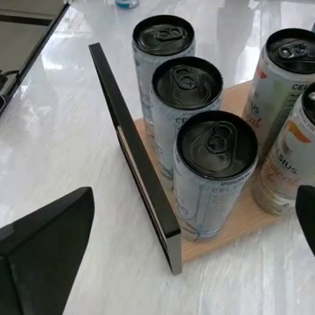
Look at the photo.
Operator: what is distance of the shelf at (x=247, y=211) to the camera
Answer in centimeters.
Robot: 32.4
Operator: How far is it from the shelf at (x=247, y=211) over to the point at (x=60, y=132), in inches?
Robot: 12.0
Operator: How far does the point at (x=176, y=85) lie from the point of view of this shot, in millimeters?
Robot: 217
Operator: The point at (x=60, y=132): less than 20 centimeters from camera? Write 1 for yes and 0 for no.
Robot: 0
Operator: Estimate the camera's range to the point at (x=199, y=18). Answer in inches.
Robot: 23.0
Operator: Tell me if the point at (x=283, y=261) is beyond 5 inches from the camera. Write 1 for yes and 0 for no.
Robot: 1
